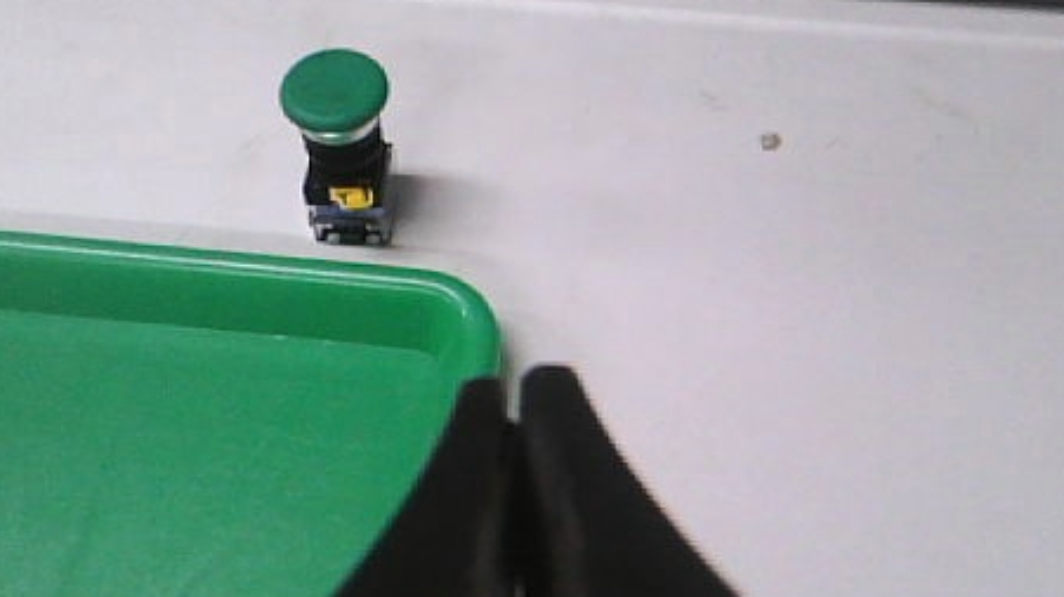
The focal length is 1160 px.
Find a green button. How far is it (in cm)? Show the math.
Pixel: (333, 90)
Edges: (281, 92), (388, 92)
Apparent size = 388 - 281 = 107 px
True size ≈ 3.7 cm
Depth = focal length * true size / apparent size = 1160 * 3.7 / 107 = 40.1 cm
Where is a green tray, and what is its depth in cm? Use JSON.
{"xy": [71, 477], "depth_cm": 39.3}
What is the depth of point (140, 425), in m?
0.406
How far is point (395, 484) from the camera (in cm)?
39.1
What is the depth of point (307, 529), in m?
0.381
